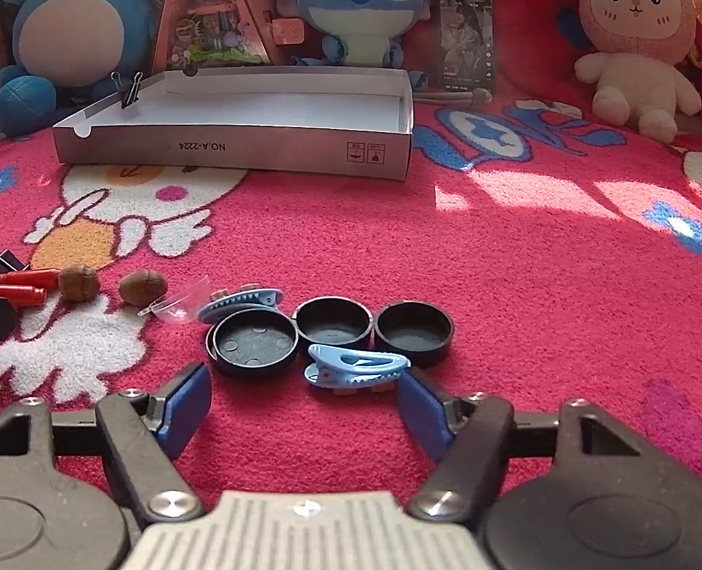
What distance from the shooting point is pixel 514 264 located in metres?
0.242

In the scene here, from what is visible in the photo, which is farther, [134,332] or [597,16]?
[597,16]

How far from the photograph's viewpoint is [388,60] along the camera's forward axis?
487 mm

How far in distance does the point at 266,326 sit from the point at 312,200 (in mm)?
131

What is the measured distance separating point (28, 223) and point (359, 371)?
0.842 ft

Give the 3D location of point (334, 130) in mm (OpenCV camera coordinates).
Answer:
(-10, -105, 300)

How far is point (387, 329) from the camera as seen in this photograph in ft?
0.639

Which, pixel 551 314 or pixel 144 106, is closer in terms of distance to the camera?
pixel 551 314

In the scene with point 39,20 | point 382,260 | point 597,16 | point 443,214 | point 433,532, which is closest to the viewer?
point 433,532

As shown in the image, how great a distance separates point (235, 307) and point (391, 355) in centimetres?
6.7

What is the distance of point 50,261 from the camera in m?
0.228

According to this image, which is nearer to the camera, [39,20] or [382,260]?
[382,260]

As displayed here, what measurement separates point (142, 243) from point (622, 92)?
0.548 metres

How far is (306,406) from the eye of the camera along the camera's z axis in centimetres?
16.5

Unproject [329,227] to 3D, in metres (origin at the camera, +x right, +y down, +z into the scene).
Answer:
(-0.012, -0.033, 0.269)

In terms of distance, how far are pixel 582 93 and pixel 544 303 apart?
44.7 centimetres

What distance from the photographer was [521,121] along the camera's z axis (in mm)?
443

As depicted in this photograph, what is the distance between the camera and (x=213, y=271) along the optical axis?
0.233m

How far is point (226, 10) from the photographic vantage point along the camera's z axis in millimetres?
471

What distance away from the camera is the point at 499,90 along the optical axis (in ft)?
1.790

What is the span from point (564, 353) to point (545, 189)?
6.74 inches

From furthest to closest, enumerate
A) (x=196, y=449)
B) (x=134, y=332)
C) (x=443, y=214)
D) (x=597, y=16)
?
(x=597, y=16), (x=443, y=214), (x=134, y=332), (x=196, y=449)

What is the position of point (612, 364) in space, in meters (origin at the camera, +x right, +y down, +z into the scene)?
(0.118, 0.037, 0.182)
